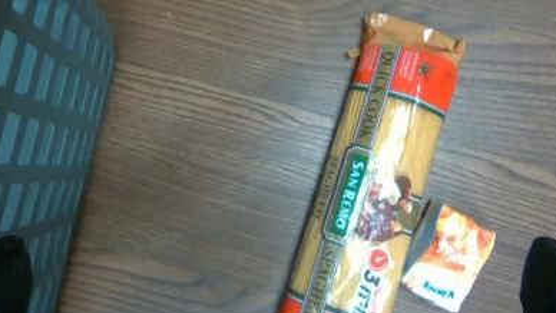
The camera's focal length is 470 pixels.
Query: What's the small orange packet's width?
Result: 5.6 centimetres
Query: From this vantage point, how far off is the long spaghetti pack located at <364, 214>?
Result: 37.1 centimetres
